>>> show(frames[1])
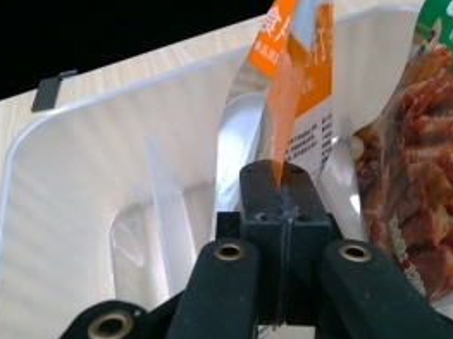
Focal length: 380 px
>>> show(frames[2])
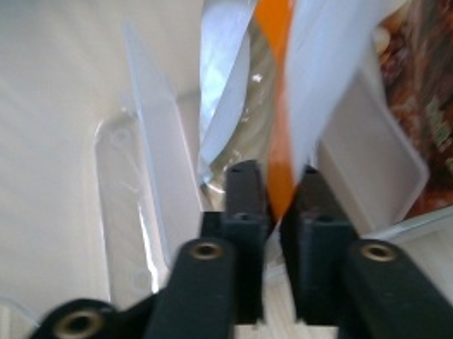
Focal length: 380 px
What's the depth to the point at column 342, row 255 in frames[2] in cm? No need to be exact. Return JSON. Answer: {"answer_cm": 7}
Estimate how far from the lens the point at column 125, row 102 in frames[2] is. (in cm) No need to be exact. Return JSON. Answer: {"answer_cm": 23}
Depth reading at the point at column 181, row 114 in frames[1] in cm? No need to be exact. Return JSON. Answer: {"answer_cm": 22}
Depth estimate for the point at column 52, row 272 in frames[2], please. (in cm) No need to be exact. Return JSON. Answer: {"answer_cm": 16}
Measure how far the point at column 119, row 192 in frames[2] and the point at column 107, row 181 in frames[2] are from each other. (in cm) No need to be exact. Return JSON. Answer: {"answer_cm": 1}
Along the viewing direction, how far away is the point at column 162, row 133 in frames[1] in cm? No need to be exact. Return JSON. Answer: {"answer_cm": 23}
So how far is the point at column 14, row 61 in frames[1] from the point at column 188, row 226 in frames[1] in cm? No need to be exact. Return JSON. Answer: {"answer_cm": 79}
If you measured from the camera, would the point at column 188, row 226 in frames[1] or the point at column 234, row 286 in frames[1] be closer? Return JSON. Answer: {"answer": "point at column 234, row 286 in frames[1]"}
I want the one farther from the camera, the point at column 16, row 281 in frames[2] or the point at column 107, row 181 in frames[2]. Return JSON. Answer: {"answer": "point at column 107, row 181 in frames[2]"}
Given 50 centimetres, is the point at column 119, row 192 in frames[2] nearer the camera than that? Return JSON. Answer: {"answer": true}
